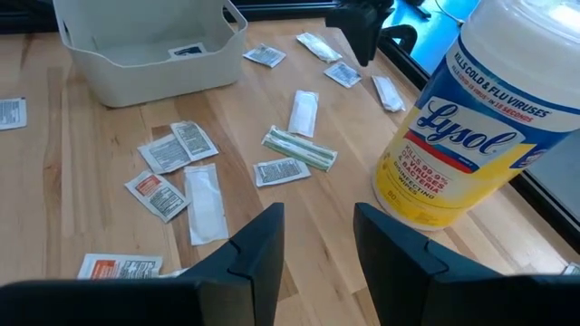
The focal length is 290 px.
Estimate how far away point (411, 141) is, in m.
0.262
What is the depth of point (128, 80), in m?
0.321
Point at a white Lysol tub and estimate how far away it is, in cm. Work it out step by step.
Location: (471, 127)
Edge pixels: (433, 75), (550, 148)
Span in the image = sqrt((550 - 433)**2 + (148 - 75)**2) = 138 px
Real span ~ 9.7 cm
Distance = focal length * real span / span in the image = 290 * 9.7 / 138 = 20.4 cm
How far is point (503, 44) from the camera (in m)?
0.177
